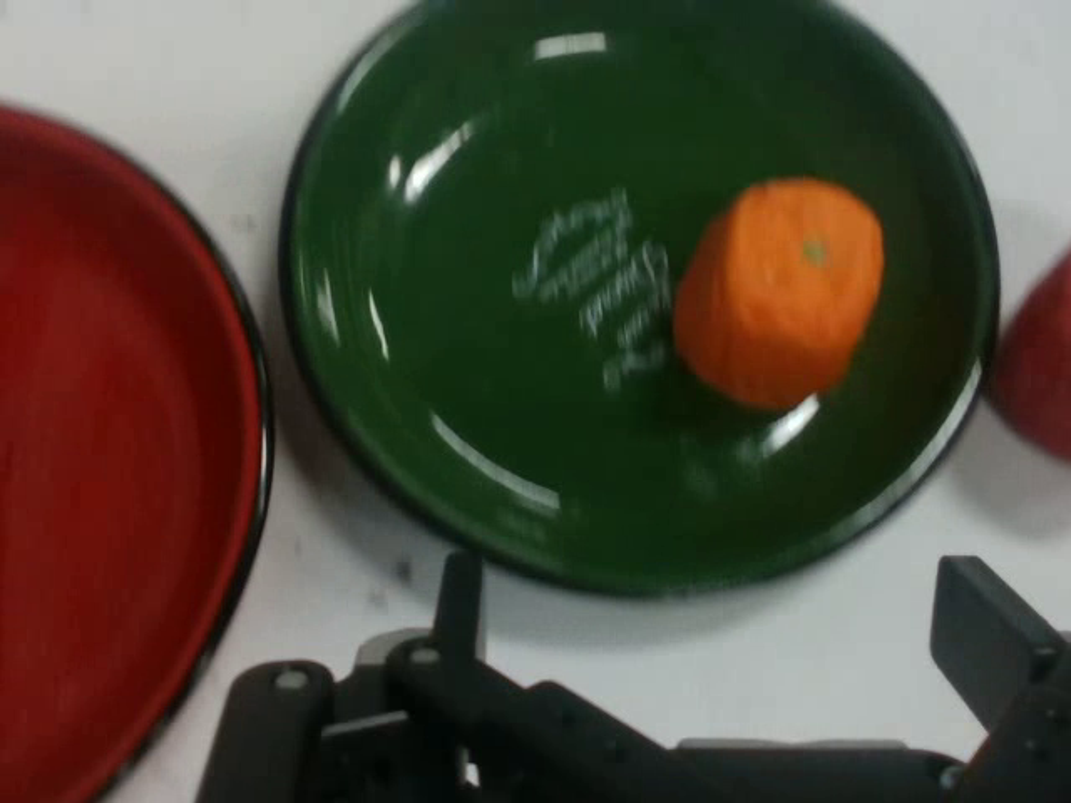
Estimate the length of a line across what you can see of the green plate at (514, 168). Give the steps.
Physical size ≈ 21.7 cm
Opposite edges: (285, 296), (998, 296)
Apparent size = 998 - 285 = 713 px
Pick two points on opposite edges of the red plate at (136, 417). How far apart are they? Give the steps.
Physical size ≈ 17.0 cm
Opposite edges: (135, 168), (135, 753)
Apparent size = 753 - 168 = 585 px
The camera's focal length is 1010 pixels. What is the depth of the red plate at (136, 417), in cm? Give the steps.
Depth = focal length * physical size / apparent size = 1010 * 17.0 / 585 = 29.4 cm
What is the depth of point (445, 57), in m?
0.343
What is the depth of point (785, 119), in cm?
35.5
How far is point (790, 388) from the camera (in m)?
0.304
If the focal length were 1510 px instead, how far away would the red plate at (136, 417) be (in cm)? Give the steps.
Depth = focal length * physical size / apparent size = 1510 * 17.0 / 585 = 43.9 cm
